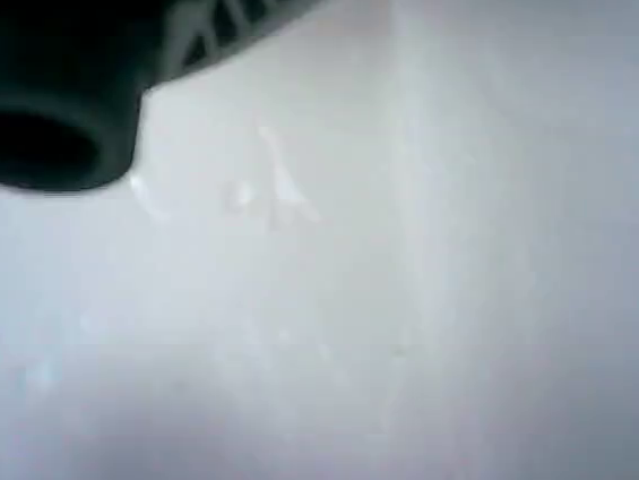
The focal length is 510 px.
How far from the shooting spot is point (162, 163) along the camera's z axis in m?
0.18

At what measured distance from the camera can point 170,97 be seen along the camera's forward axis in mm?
170

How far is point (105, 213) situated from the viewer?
19.1cm

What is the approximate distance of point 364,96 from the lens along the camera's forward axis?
0.545 feet
